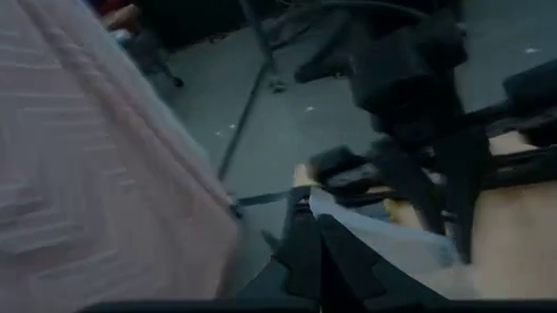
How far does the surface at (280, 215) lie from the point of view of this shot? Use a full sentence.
The z-distance from the camera to the surface at (280, 215) is 189.3 cm.

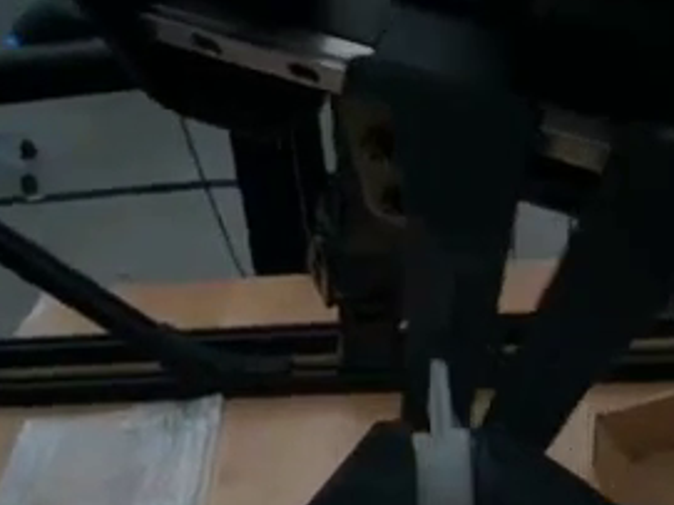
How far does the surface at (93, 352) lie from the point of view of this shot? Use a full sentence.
The z-distance from the camera to the surface at (93, 352) is 69.3 cm.

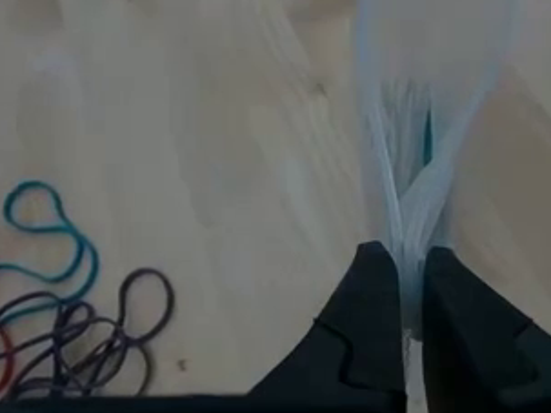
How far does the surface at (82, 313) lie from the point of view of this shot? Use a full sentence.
The z-distance from the camera to the surface at (82, 313) is 30.1 cm.

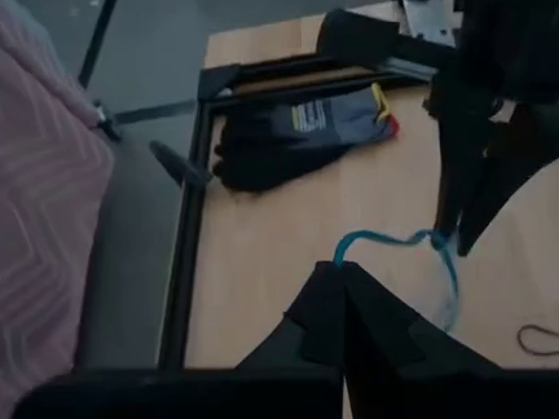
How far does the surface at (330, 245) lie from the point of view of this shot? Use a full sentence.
The z-distance from the camera to the surface at (330, 245) is 44.6 cm.

